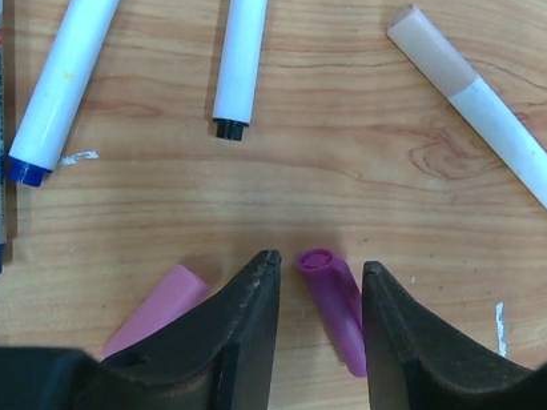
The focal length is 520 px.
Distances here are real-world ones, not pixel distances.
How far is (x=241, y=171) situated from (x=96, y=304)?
0.05 metres

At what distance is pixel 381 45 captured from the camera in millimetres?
159

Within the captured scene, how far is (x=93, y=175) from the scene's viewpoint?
0.442ft

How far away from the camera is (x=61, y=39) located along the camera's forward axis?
12.2 cm

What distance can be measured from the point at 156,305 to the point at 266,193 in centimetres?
4.3

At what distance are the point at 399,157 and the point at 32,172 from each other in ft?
0.34

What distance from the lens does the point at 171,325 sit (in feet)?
0.31

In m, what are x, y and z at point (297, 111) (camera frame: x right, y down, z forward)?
(0.007, -0.027, 0.151)

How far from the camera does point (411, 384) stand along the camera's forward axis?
65 mm

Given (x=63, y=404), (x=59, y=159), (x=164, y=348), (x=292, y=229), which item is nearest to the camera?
(x=63, y=404)

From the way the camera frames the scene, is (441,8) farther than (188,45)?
Yes

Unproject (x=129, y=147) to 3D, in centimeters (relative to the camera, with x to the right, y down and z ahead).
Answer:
(-3.7, -1.5, 13.7)

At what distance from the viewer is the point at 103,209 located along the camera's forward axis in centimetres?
13.6

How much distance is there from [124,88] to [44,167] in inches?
1.10

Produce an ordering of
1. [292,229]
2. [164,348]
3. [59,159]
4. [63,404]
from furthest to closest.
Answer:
1. [292,229]
2. [59,159]
3. [164,348]
4. [63,404]

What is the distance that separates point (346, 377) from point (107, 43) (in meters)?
0.12

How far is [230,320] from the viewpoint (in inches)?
3.80

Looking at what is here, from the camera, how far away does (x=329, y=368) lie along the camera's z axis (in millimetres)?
163

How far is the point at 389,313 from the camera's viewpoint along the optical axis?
3.88 inches

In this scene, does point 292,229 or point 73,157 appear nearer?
point 73,157

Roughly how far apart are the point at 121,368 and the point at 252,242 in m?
0.08

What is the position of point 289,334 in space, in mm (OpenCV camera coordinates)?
(5, 39, 157)
